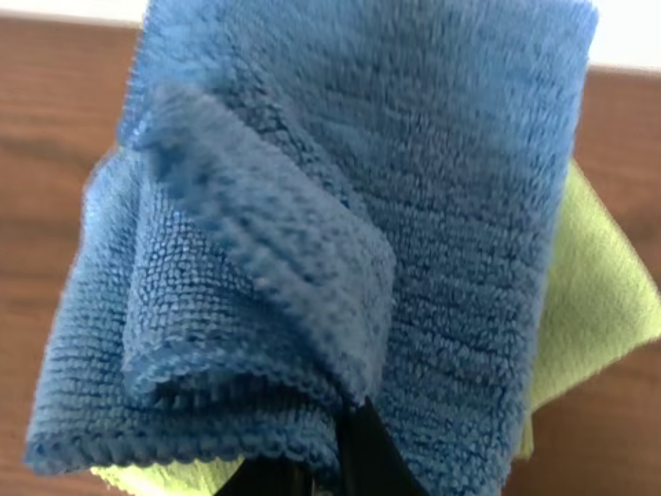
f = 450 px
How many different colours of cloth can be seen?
There are two colours of cloth.

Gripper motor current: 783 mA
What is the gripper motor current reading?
783 mA

Is the spot at pixel x=358, y=382 located more distant from the camera compared to the green cloth located at x=602, y=303? Return a boolean.
False

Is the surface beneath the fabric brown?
Yes, it is brown

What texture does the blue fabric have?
Fuzzy, with ribbed rows

